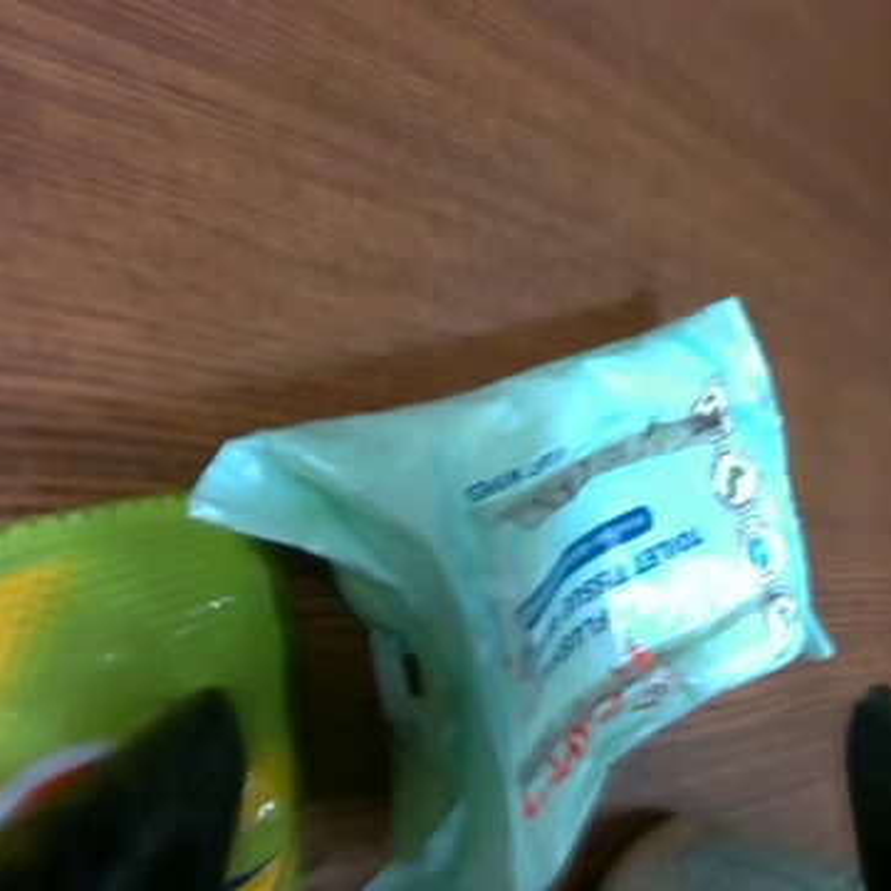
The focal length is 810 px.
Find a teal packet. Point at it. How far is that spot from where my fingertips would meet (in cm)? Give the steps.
Where the fingertips would meet: at (546, 732), depth ~ 9.5 cm
Teal packet: at (548, 518), depth ~ 12.4 cm
Ahead = object depth - fingertip depth = 12.4 - 9.5 = 2.9 cm
Right of the fingertips ~ 0.0 cm
Down from the fingertips ~ -2.3 cm
Straight-line distance = sqrt(ahead**2 + right**2 + down**2) = sqrt(2.9**2 + 0.0**2 + (-2.3)**2) = 3.7 cm
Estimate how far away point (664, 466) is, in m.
0.15
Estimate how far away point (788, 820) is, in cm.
21.6
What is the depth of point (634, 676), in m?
0.13
